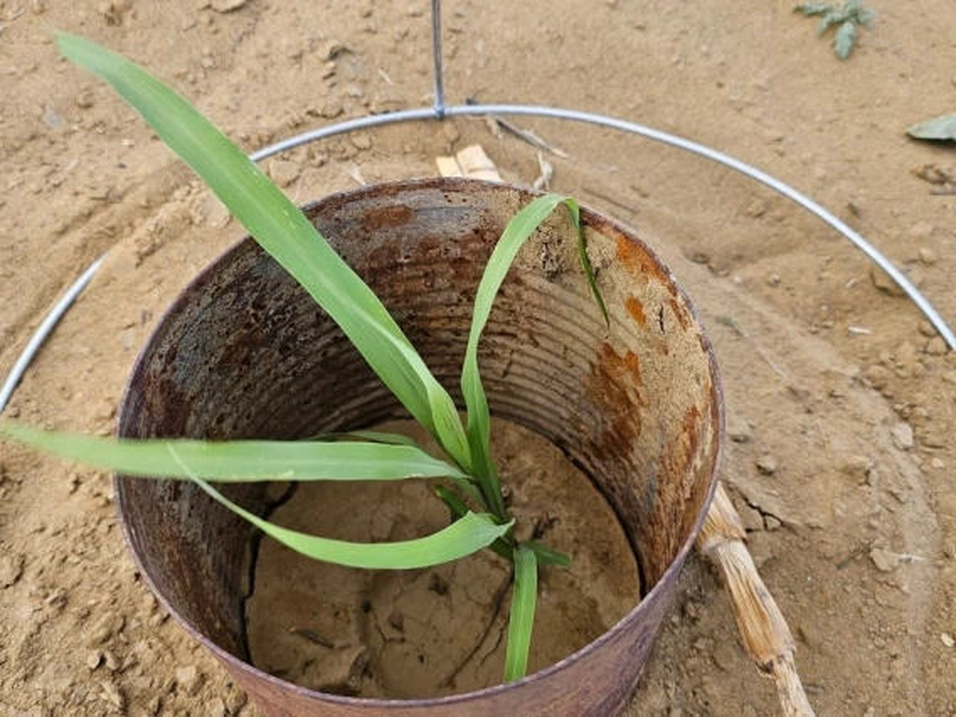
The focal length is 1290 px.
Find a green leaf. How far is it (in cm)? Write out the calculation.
Position in the image: (280, 236)
Edges: (64, 34), (468, 465)
Size in pixels = √((468 - 64)² + (465 - 34)²) = 591 px
Real size ≈ 16.0 cm
Depth = focal length · real size / size in pixels = 1290 · 16.0 / 591 = 34.9 cm
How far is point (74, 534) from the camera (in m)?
0.467
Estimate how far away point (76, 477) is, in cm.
48.0
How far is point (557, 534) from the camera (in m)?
0.487
